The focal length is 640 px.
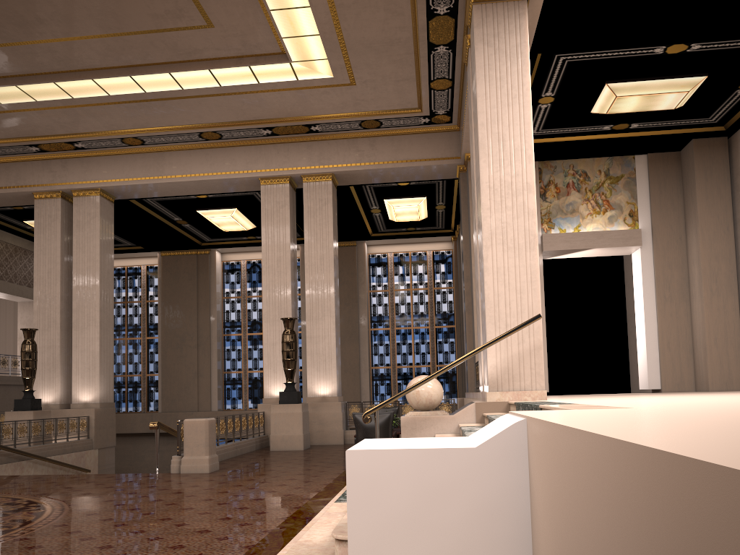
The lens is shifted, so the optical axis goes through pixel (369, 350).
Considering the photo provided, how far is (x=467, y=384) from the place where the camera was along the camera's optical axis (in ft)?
47.7

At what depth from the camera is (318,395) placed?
48.5ft

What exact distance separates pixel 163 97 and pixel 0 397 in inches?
437

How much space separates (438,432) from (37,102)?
36.5 ft

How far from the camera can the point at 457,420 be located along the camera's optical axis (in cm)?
802

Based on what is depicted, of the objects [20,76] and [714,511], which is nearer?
[714,511]

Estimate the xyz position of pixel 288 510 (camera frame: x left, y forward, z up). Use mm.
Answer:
(788, 6173, -1551)

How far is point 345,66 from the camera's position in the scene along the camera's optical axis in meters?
12.1

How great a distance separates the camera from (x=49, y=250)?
15742 millimetres

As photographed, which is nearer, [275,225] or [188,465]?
[188,465]

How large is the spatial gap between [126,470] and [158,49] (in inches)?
603

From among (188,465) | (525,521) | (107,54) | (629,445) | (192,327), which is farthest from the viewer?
(192,327)

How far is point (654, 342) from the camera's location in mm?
14095

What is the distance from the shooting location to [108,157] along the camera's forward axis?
15559 millimetres

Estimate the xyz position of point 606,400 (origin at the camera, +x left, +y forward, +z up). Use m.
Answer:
(-2.47, 6.64, -0.52)

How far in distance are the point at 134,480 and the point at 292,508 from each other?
3640 mm

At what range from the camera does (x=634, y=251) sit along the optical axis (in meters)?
14.6

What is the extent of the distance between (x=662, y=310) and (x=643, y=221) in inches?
80.6

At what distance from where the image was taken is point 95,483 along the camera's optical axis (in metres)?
8.62

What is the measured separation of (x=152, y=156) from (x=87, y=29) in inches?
184

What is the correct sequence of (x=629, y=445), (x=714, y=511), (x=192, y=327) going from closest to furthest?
(x=714, y=511) < (x=629, y=445) < (x=192, y=327)

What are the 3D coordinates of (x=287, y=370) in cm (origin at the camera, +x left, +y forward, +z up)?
(174, 1348, -42)

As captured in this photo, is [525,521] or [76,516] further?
[76,516]
